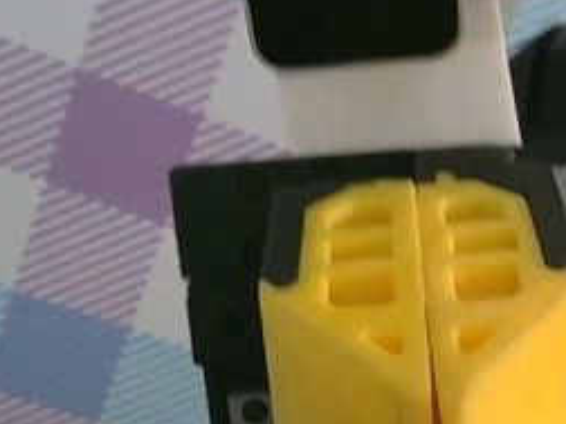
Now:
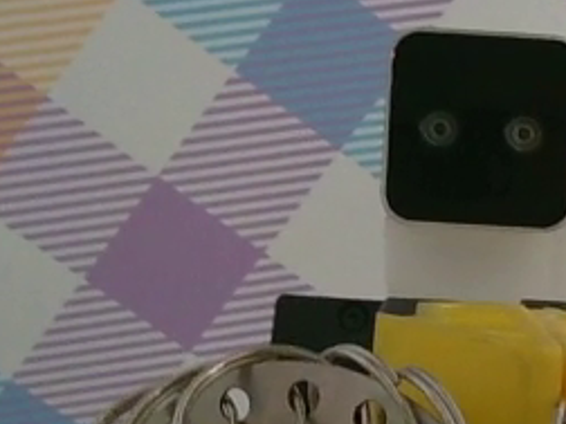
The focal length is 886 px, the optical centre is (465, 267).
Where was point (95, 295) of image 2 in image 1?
[60, 194]
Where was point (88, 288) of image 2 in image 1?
[52, 189]
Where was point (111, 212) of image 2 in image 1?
[47, 113]
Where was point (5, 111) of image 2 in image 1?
out of view
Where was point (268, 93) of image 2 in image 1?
out of view
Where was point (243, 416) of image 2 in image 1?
moved
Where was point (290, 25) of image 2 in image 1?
out of view
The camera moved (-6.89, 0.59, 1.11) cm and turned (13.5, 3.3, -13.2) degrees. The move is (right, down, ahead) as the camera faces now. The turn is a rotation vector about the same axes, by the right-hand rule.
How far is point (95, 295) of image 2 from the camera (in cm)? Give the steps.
Same point in image 1: (60, 194)
Lens distortion: small
With the camera's turn undone = (60, 194) rotated by (-13.5, -3.3, 13.2) degrees = (3, 304)
Disparity in x = 3 - 95 = -92 px
Pixels from centre = 3 - 465 = -462 px
Depth = (focal length · move right - pixels from centre · move ahead) / disparity = (886 · (-6.89) - (-462) · 1.11) / (-92) = (-6104.54 - (-512.82)) / (-92) = -5591.72 / (-92) = 60.8 cm
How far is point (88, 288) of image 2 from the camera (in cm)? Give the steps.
Same point in image 1: (52, 189)
Lens distortion: small
With the camera's turn undone = (52, 189) rotated by (-13.5, -3.3, 13.2) degrees = (-4, 297)
Disparity in x = -4 - 88 = -92 px
Pixels from centre = -4 - 465 = -469 px
Depth = (focal length · move right - pixels from centre · move ahead) / disparity = (886 · (-6.89) - (-469) · 1.11) / (-92) = (-6104.54 - (-520.59)) / (-92) = -5583.95 / (-92) = 60.7 cm
